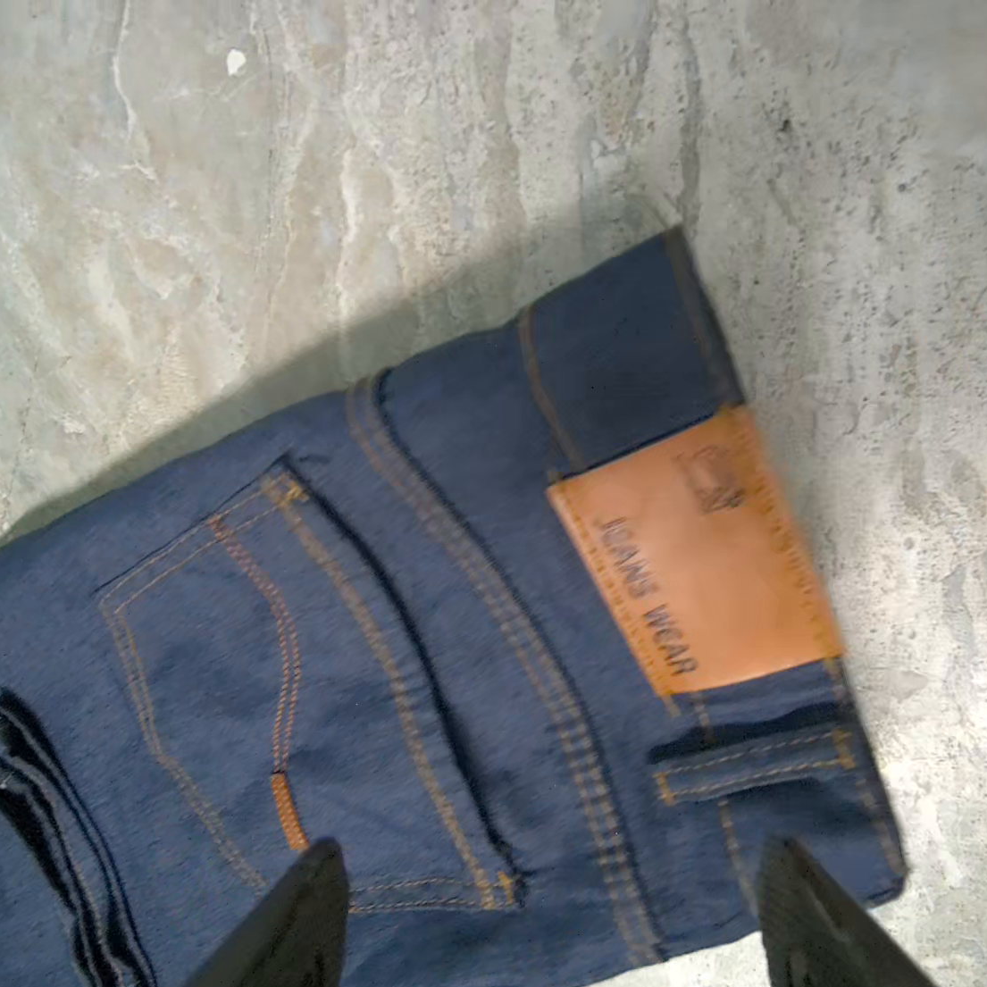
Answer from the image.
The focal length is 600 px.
lateral gap from the fingertips to the trousers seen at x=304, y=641	8 centimeters to the left.
lateral gap from the fingertips to the orange-brown tag seen at x=679, y=522	4 centimeters to the right.
approach-axis distance from the jaw tips to the trousers	11 centimeters.
